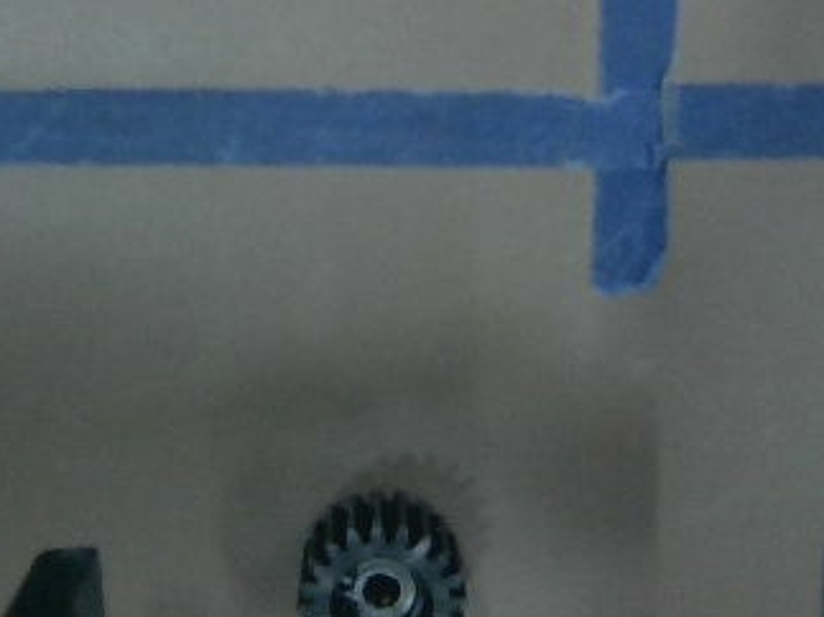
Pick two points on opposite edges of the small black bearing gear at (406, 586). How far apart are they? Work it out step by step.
Real size ~ 2.2 cm
Edges: (299, 586), (465, 586)
Size in pixels = 465 - 299 = 166 px
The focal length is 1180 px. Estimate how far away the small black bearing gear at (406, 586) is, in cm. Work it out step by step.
Distance from the camera = focal length * real size / size in pixels = 1180 * 2.2 / 166 = 15.6 cm
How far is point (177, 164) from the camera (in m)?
0.154
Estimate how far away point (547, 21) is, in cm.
15.1
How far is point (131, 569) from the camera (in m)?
0.162
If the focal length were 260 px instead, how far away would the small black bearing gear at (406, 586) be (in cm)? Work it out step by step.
Distance from the camera = focal length * real size / size in pixels = 260 * 2.2 / 166 = 3.4 cm
